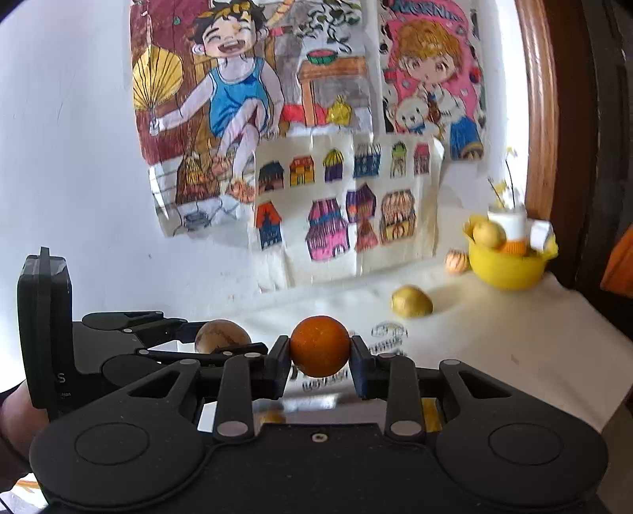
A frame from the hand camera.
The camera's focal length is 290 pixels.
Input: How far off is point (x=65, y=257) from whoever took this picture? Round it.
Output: 38 cm
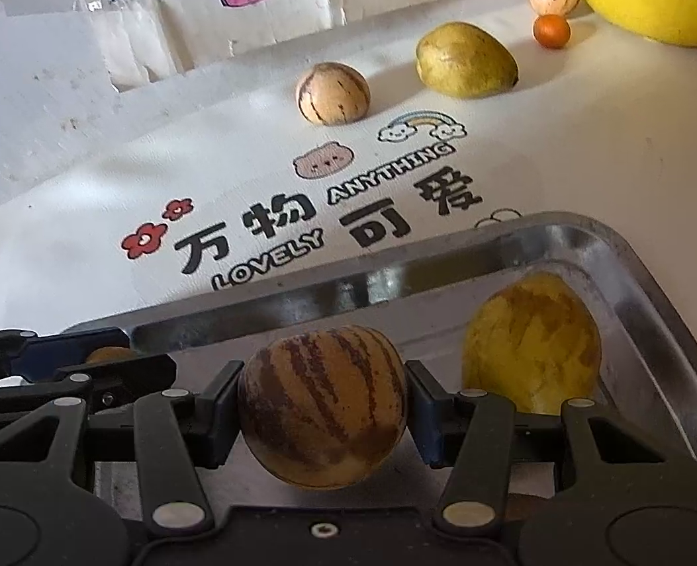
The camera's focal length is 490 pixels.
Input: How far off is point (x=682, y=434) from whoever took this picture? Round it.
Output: 16 cm
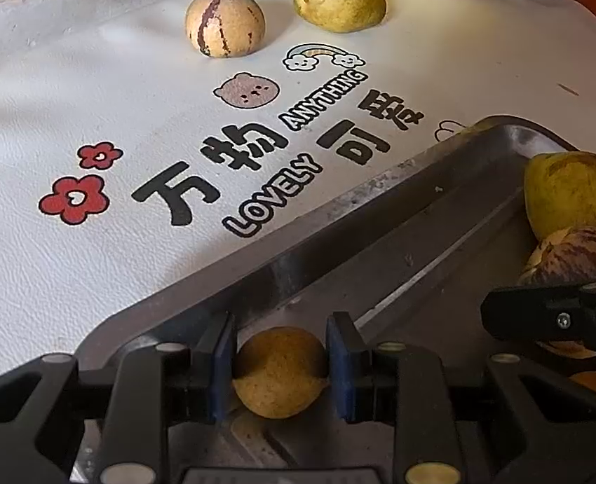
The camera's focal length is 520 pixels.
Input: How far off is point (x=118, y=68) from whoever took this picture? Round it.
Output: 29 cm
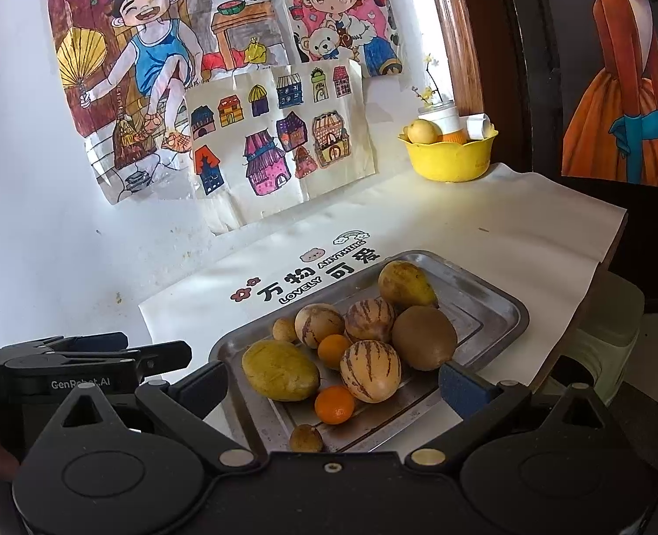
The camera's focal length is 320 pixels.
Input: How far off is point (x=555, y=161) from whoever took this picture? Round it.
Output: 75 cm
